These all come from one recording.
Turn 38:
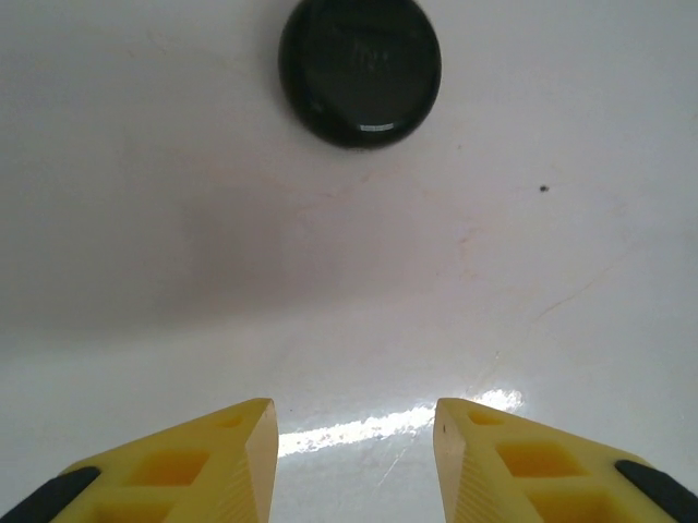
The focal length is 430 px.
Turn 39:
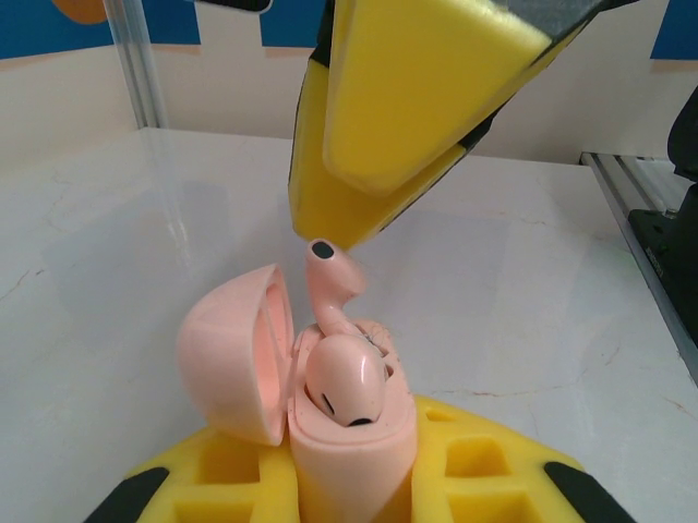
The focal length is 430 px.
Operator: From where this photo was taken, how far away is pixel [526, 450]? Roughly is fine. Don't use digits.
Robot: seven centimetres
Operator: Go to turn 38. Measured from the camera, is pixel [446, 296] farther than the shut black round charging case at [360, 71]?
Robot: yep
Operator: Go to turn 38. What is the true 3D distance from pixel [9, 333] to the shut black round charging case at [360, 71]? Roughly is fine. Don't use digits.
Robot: twelve centimetres
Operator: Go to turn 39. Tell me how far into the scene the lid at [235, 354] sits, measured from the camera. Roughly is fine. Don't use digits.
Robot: six centimetres
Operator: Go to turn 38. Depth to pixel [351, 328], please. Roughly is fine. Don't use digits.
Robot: fifteen centimetres
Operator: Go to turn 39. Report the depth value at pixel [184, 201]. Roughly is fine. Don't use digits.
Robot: forty-eight centimetres
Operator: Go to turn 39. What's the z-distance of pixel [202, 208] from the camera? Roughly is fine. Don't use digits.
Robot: forty-six centimetres
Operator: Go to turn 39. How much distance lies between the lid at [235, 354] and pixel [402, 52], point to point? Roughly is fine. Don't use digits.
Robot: six centimetres
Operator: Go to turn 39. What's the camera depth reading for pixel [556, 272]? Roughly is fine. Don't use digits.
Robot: thirty-five centimetres
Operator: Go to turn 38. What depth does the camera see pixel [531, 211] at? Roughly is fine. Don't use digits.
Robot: sixteen centimetres
